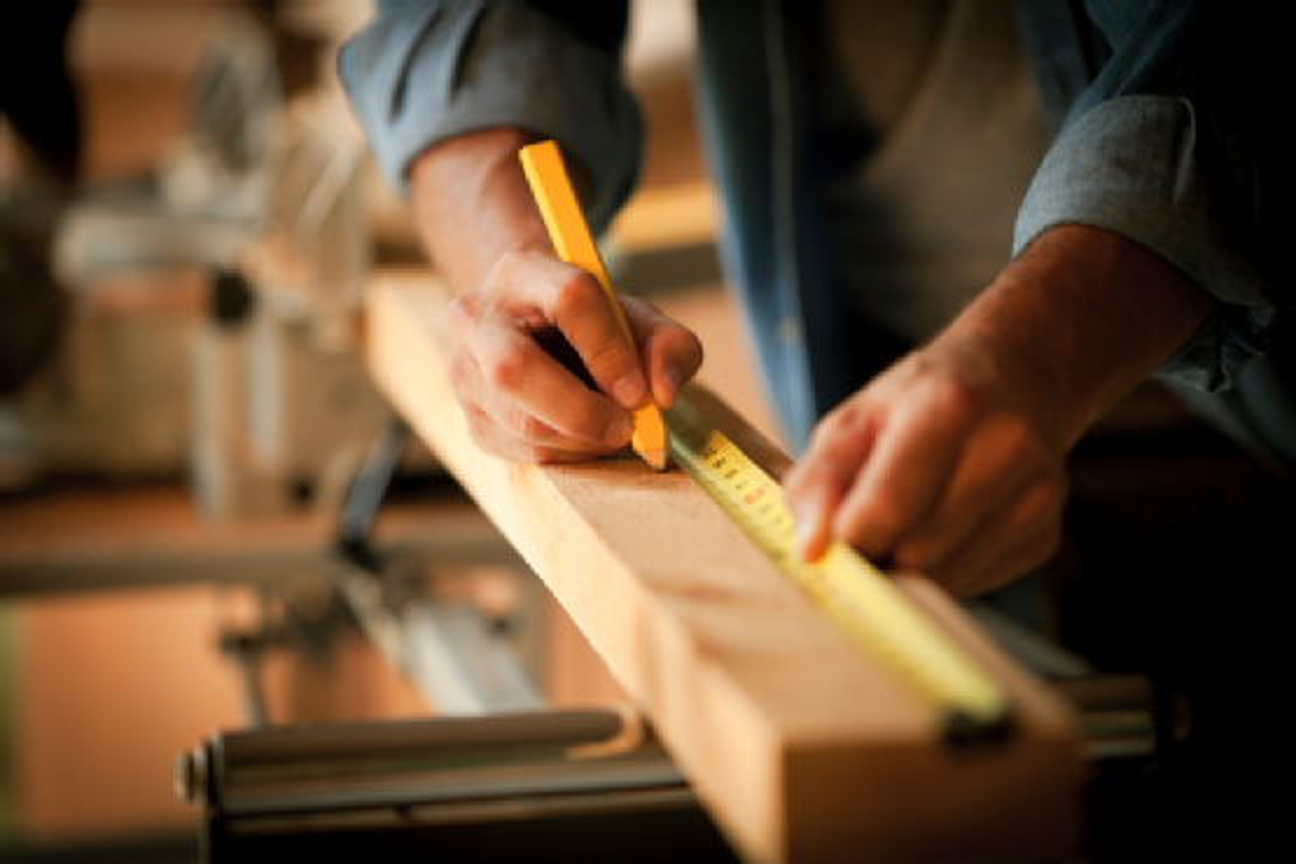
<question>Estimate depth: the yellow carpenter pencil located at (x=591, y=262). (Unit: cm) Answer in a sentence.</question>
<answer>The yellow carpenter pencil located at (x=591, y=262) sits 76.6 centimetres from the camera.</answer>
